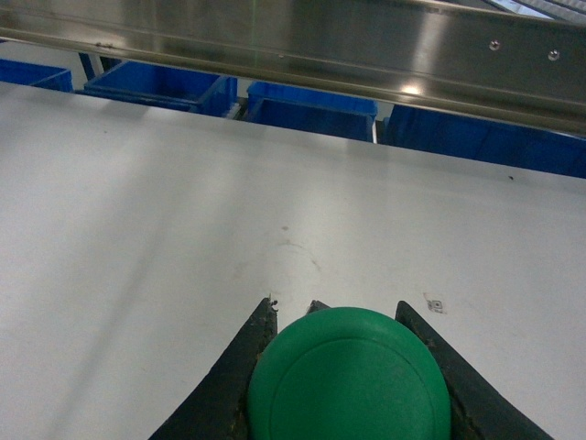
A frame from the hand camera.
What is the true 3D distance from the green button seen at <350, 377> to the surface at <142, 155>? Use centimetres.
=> Approximately 42 cm.
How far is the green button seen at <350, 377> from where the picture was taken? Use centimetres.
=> Approximately 7 cm.
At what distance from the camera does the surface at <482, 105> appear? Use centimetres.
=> Approximately 37 cm.
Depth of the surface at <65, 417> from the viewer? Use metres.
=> Approximately 0.24 m.
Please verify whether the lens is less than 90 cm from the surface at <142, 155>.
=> Yes.
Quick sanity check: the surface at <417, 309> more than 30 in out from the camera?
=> No.
